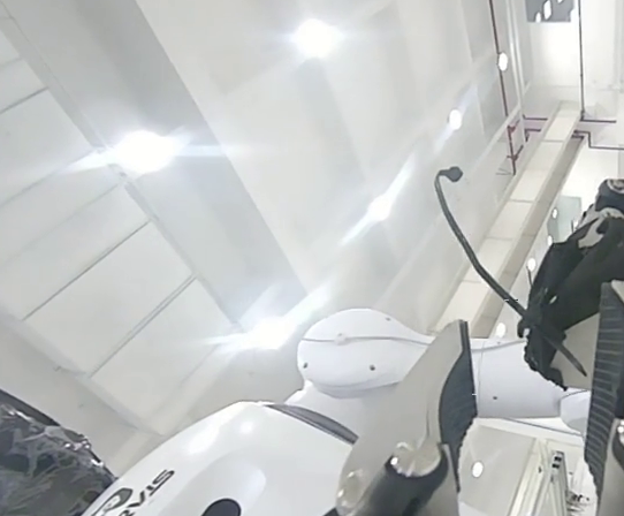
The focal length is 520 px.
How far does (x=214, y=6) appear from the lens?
4.244 metres

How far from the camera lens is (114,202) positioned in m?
4.172

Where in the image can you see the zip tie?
(484, 273)

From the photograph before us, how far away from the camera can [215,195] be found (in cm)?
456.3

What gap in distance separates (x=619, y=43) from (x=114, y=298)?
5605 millimetres

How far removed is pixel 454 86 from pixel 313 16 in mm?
1825

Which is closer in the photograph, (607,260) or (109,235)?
(607,260)

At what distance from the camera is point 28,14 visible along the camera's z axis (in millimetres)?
3759

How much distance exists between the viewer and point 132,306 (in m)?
4.333

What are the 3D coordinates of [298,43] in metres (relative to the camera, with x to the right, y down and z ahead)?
(-0.004, -1.662, 4.625)

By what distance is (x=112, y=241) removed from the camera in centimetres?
419.8

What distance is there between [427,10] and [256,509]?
576.6 centimetres

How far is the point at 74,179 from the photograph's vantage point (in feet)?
13.211

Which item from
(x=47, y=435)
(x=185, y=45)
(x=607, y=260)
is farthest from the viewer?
(x=185, y=45)

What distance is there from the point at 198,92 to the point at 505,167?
148.43 inches

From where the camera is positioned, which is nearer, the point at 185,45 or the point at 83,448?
the point at 83,448

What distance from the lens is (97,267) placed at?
4.173 metres

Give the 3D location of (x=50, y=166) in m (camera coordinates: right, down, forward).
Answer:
(-1.357, -0.485, 3.951)
